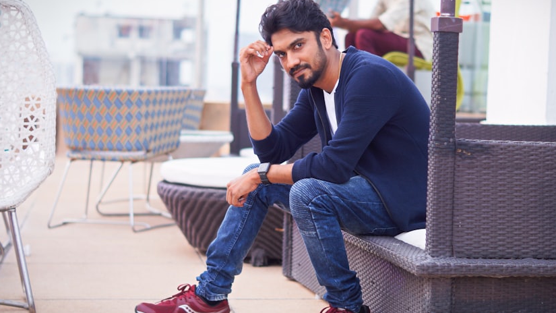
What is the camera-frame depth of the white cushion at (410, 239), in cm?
213.9
